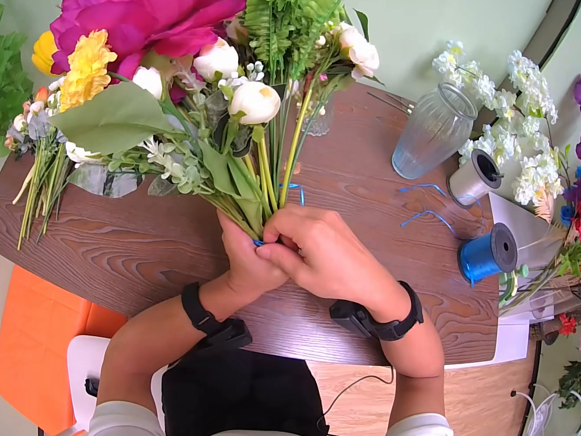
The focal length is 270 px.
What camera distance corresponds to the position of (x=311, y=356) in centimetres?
34.5

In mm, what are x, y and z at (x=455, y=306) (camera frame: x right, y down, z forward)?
(307, 159, 407)

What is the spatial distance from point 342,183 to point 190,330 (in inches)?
13.11

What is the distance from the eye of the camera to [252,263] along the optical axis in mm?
272

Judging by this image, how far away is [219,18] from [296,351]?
15.08 inches

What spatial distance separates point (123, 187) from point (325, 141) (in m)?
0.386

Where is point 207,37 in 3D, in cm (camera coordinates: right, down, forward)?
(-4.7, -11.2, 13.4)

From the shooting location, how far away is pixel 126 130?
119mm

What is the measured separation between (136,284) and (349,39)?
404mm

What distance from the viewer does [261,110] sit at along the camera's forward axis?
13.5 centimetres

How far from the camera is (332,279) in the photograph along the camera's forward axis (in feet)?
0.734

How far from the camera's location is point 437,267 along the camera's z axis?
428 millimetres

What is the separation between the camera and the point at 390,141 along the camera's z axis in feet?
1.735

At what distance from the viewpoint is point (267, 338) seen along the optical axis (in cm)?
34.4

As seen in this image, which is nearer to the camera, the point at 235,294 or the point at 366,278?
the point at 366,278

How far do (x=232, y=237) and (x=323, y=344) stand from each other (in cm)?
21.2

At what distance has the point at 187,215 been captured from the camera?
0.396 metres

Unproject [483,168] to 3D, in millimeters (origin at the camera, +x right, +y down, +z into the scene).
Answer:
(385, -95, 424)

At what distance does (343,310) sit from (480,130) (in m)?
0.558
